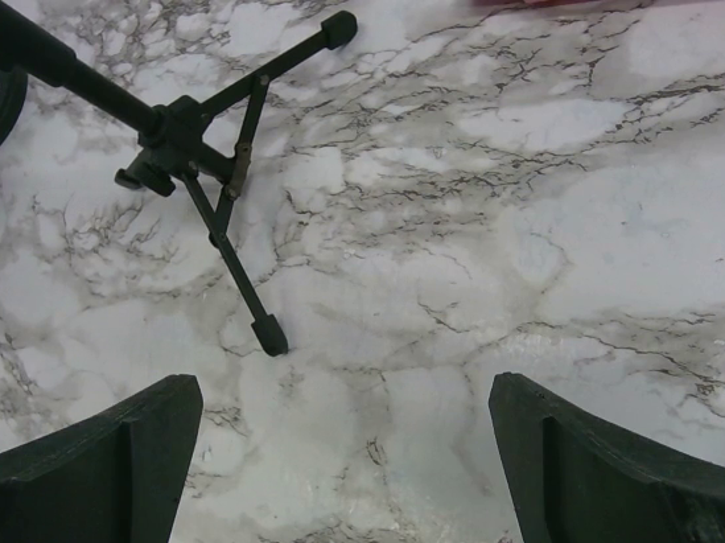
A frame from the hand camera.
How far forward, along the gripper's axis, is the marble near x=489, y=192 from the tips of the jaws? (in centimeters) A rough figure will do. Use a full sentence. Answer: For the fingertips to be even with the marble near x=489, y=192, the arm must advance 12cm.
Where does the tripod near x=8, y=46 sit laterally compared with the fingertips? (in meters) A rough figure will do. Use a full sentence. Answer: Compared with the fingertips, the tripod near x=8, y=46 sits off to the side by 0.13m to the left.
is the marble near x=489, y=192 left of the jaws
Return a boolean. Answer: false
